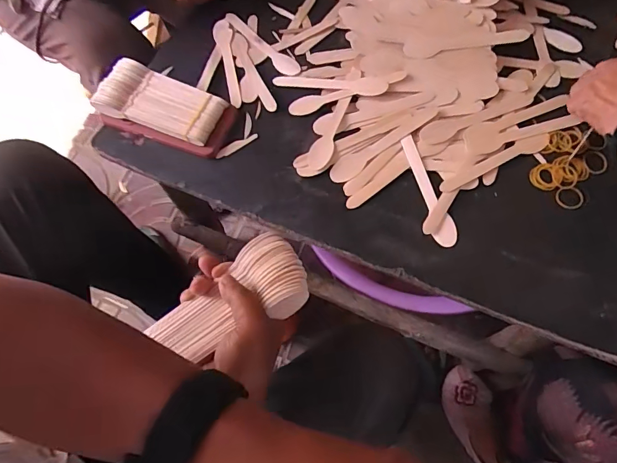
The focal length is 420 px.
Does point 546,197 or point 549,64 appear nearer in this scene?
point 546,197

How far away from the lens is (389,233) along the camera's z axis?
0.476 m

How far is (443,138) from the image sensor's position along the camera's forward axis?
50.9 centimetres

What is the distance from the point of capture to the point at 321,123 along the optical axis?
0.550 metres

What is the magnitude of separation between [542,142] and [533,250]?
14.3 centimetres

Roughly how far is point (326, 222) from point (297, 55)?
0.275m

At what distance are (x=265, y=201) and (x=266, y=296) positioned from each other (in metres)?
0.182

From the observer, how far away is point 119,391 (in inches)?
9.29

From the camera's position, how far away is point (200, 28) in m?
0.753

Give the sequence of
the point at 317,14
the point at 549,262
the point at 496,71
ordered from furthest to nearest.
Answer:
the point at 317,14
the point at 496,71
the point at 549,262

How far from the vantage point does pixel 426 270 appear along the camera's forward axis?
45.8 centimetres

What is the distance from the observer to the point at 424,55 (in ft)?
1.790

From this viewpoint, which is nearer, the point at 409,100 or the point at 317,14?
the point at 409,100

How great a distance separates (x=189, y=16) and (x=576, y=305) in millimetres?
729

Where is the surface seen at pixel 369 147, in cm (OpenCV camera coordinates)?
(7.7, -10.5, 51.8)

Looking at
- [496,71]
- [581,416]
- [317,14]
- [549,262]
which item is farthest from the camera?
[317,14]

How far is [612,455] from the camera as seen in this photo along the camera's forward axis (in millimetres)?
361

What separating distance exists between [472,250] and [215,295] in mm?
277

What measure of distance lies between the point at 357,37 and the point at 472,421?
658 millimetres

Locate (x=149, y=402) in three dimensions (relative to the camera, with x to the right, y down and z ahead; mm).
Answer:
(-83, 90, 233)

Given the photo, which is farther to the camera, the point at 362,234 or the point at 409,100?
the point at 409,100

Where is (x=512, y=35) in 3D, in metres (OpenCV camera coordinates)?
(0.267, -0.257, 0.529)

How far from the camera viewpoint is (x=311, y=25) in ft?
2.062
